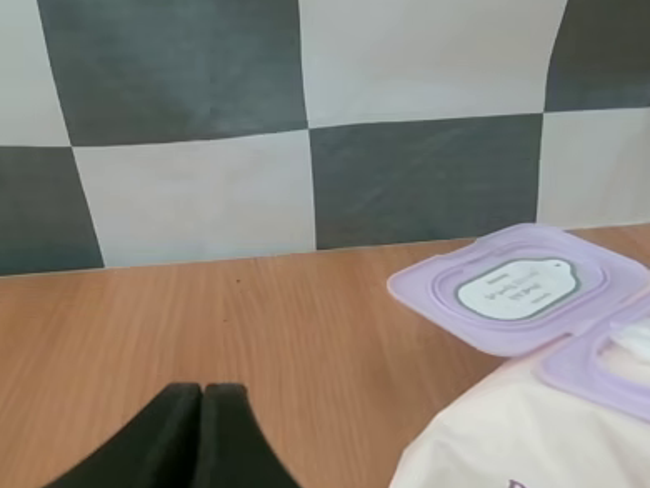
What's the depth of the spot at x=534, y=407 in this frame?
0.217 m

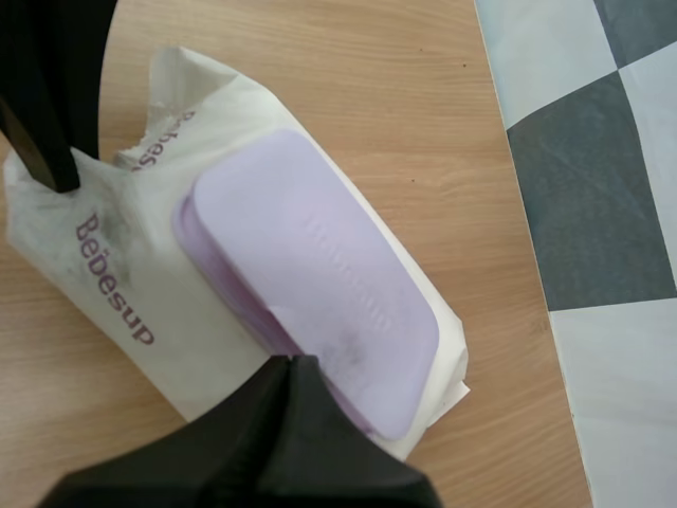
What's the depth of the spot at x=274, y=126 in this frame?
0.162 m

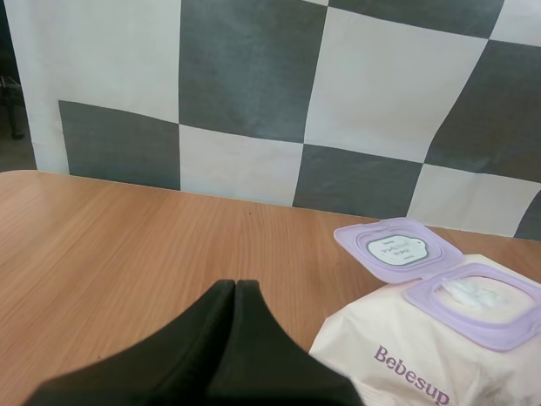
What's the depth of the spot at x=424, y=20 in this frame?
0.318 m

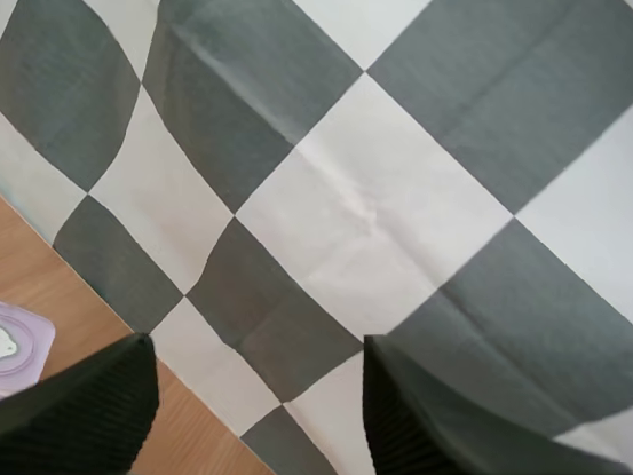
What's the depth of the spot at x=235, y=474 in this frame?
0.481 m

